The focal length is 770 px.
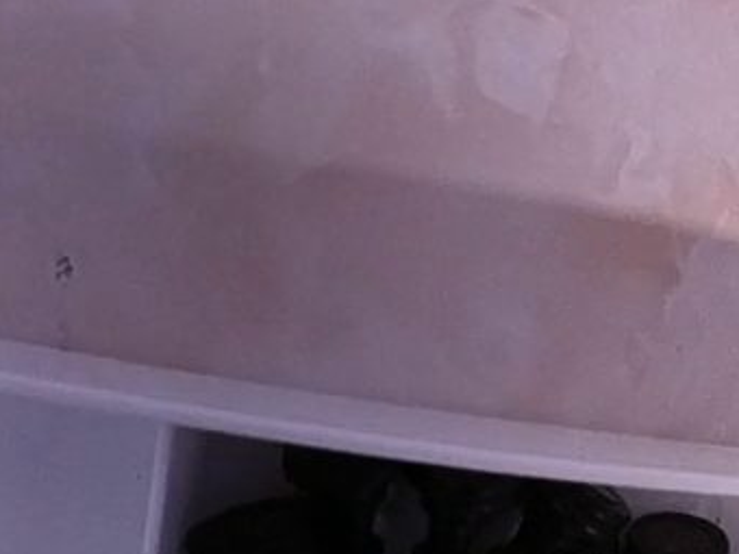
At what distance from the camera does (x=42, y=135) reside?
100mm

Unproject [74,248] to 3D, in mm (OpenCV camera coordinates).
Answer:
(-40, -4, 100)

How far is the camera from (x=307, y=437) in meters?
0.097

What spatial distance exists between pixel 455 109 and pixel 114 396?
61 mm

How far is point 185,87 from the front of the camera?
0.335 ft

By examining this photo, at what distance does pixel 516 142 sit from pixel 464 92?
0.033 ft

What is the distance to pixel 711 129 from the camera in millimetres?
110

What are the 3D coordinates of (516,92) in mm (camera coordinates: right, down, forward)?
(21, -26, 107)

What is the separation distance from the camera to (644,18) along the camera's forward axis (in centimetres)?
11.0

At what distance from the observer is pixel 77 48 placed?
0.331 ft

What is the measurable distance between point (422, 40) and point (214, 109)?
3.1 cm

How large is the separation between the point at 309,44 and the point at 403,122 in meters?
0.017

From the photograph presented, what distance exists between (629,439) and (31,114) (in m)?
0.098

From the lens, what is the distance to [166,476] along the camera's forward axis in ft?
0.328

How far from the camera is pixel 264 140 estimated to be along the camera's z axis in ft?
0.338

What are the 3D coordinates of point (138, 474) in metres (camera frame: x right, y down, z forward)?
(-0.031, 0.027, 0.100)

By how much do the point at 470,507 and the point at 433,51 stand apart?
0.063 m

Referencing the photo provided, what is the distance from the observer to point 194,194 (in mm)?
102
